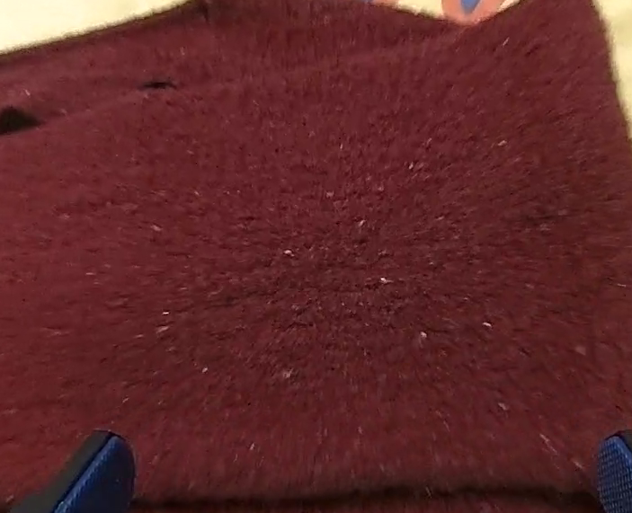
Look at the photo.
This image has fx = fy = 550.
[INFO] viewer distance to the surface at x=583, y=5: 171 mm.
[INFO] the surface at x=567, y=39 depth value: 168 mm.
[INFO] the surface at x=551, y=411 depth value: 133 mm.
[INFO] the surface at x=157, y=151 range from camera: 195 mm.
